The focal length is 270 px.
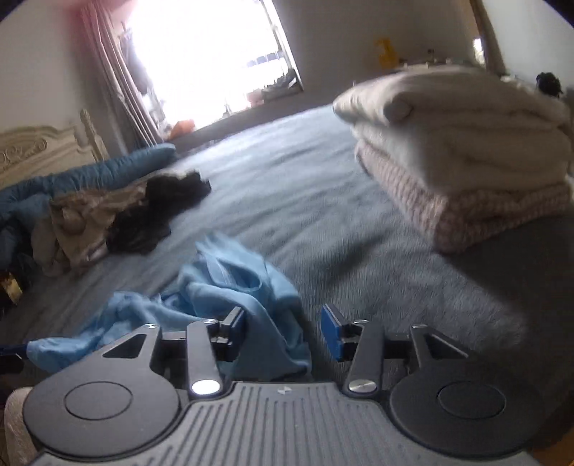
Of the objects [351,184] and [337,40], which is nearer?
[351,184]

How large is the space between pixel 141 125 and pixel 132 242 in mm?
2028

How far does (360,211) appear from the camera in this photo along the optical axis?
0.322 meters

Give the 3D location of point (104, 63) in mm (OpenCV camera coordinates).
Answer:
(-1607, -1629, 1539)

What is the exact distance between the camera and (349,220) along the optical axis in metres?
0.312

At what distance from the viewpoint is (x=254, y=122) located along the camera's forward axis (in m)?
2.150

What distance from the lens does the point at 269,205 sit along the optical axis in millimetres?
434

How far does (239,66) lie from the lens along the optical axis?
93.04 inches

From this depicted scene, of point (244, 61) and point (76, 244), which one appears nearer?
point (76, 244)

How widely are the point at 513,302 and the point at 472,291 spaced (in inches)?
1.53

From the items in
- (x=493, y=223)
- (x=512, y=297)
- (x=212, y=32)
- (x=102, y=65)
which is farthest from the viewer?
(x=212, y=32)

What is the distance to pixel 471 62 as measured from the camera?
1086mm

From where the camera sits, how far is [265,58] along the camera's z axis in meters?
2.335

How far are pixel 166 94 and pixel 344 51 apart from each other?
186.2 cm

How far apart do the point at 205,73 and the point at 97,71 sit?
1.163 metres

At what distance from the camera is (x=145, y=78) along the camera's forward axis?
1958 mm

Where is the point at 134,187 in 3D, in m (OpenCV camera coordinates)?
(-0.500, -0.198, 0.776)

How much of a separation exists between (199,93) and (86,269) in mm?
2614

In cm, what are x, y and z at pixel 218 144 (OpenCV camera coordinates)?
(-37.4, -57.3, 139.0)

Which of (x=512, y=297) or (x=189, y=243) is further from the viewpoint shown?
(x=189, y=243)

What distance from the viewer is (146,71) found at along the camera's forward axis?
1.952 m

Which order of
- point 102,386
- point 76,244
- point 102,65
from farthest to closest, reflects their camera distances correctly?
point 102,65 > point 76,244 > point 102,386

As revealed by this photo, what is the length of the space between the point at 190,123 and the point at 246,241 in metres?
2.418
